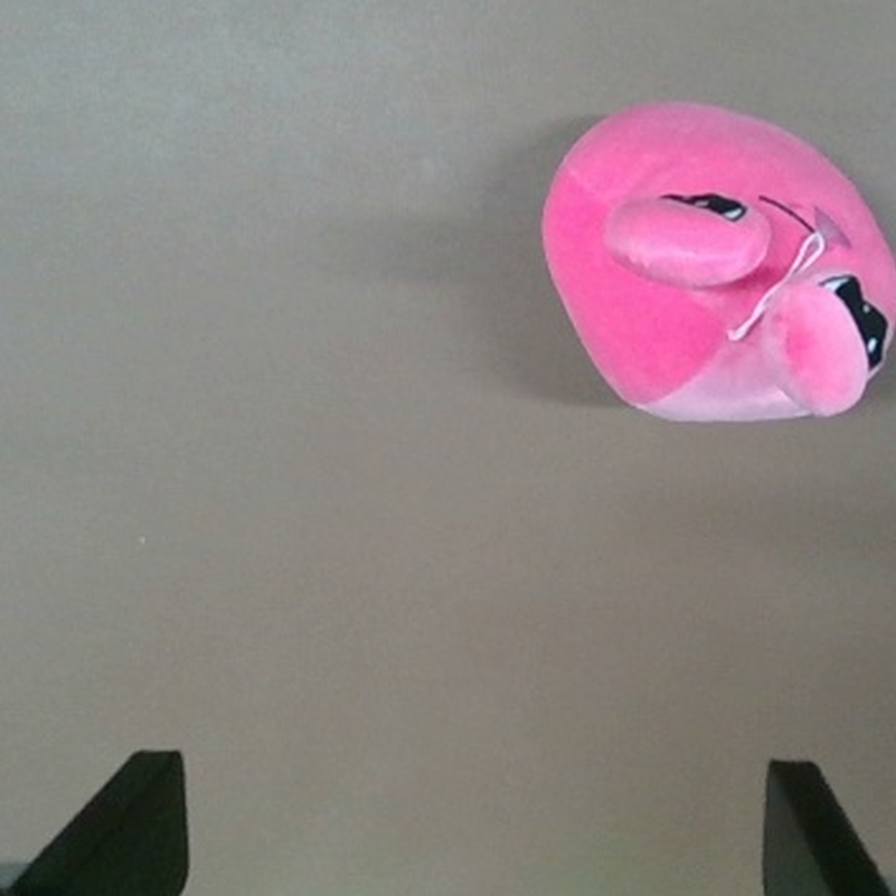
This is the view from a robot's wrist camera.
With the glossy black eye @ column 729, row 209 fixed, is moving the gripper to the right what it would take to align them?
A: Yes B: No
A

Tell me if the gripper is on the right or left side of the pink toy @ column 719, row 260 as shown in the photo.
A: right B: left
B

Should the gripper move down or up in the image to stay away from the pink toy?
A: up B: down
B

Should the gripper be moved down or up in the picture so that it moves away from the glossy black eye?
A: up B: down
B

